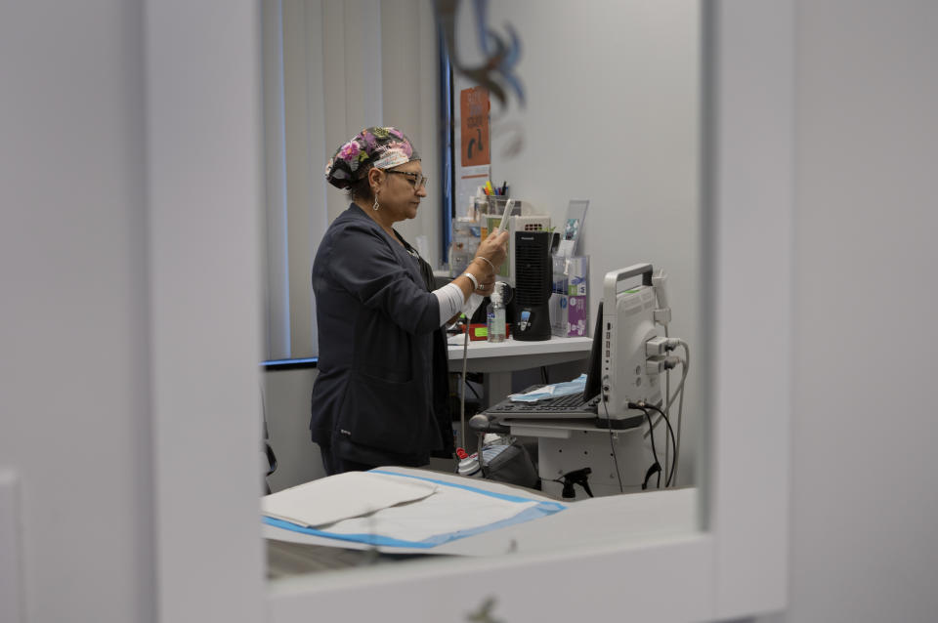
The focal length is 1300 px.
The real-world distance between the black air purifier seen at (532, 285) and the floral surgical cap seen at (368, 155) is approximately 78 cm.
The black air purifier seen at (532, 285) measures 10 cm across.
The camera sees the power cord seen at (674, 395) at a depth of 333 cm.
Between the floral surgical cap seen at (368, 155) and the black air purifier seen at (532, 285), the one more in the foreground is the floral surgical cap.
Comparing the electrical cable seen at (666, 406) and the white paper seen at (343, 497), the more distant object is the electrical cable.
